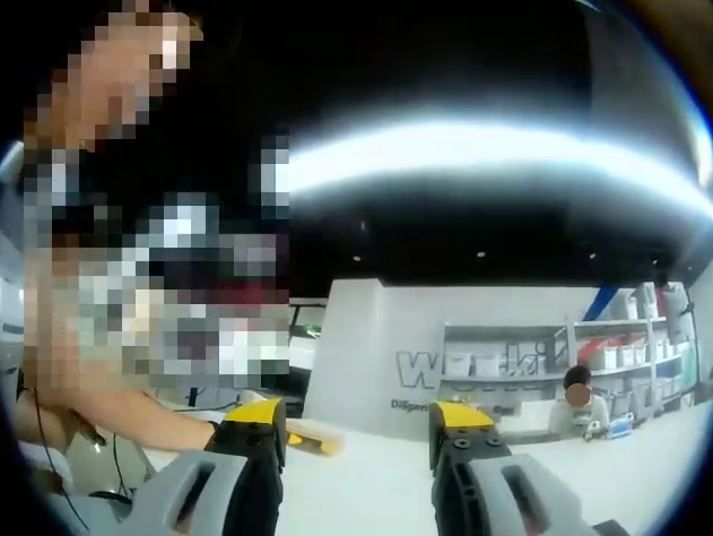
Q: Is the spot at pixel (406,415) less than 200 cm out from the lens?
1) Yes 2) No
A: 2) No
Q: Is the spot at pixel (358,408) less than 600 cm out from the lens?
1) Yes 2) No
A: 1) Yes
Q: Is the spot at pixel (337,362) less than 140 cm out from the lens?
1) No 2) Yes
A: 1) No
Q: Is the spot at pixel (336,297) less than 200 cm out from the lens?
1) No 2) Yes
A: 1) No
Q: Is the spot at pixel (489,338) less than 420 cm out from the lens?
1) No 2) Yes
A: 2) Yes
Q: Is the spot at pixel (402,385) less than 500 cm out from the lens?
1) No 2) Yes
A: 2) Yes
